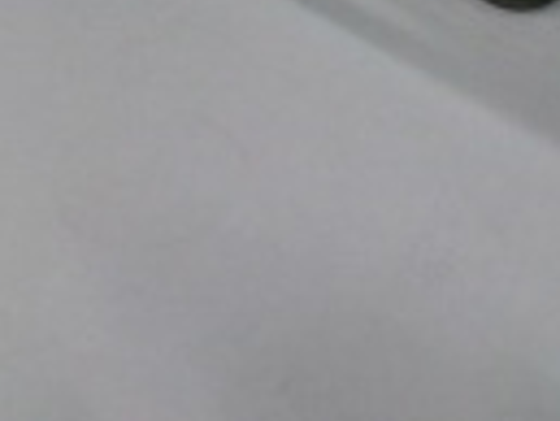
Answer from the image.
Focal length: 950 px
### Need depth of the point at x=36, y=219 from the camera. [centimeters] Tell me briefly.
About 18.0 centimeters from the camera.

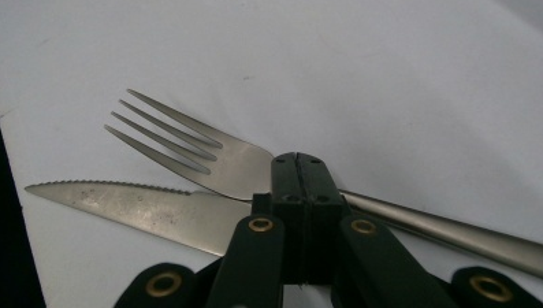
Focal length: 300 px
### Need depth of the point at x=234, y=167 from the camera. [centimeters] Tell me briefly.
About 11.6 centimeters from the camera.

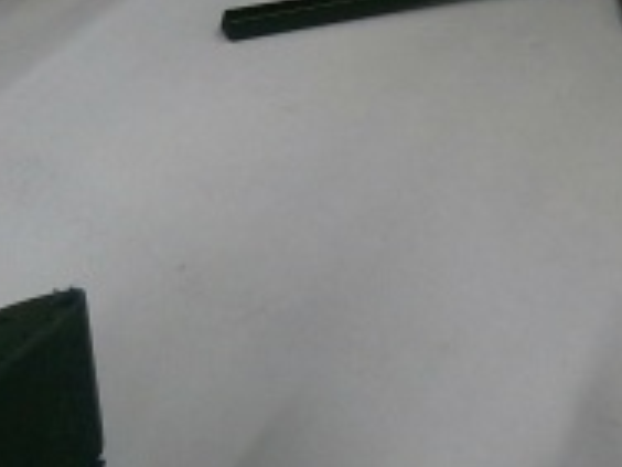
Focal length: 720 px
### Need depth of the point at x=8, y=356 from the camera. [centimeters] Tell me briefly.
About 7.5 centimeters from the camera.

